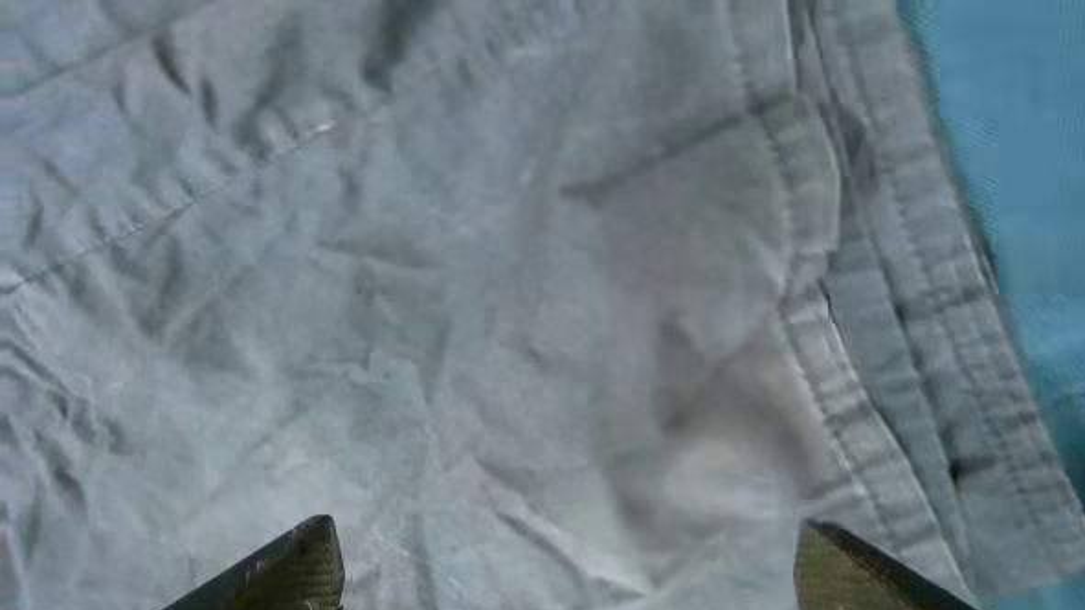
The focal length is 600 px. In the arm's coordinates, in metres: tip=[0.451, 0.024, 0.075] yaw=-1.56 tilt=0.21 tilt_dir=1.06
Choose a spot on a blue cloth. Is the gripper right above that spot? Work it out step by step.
Blue cloth: pixel (1051, 67)
Going straight down, the gripper lands at: (637, 358)
Gap right in the image ~ 0.085 m
Gap up in the image ~ 0.075 m
Image right, in the arm's axes = (cos(yaw), sin(yaw)) = (cos(-1.56), sin(-1.56)) = (0.011, -1.000)
Image up, in the arm's axes = (-sin(yaw), cos(yaw)) = (1.000, 0.011)
Move = gap right * image right + gap up * image up = 0.085 * (0.011, -1.000) + 0.075 * (1.000, 0.011) = (0.076, -0.084) m
New position = tip + move = (0.451, 0.024) + (0.076, -0.084) = (0.527, -0.060) m
Length of the move = sqrt(0.076**2 + (-0.084)**2) = 0.113 m
Lined up (within 0.02 m)? 0.113 >= 0.02, so no
